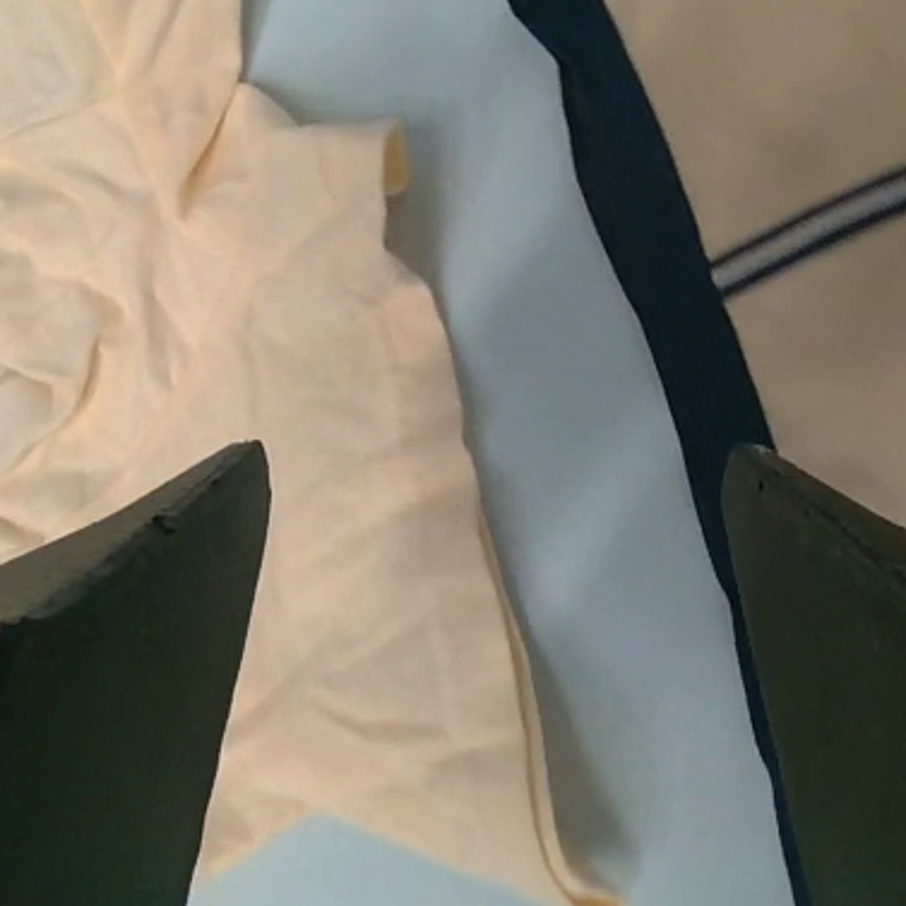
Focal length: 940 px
lateral correction for the cream garment at (130,275) ... left
the cream garment at (130,275) forward separation from the fingertips along the gripper's axis ... 7.8 centimetres
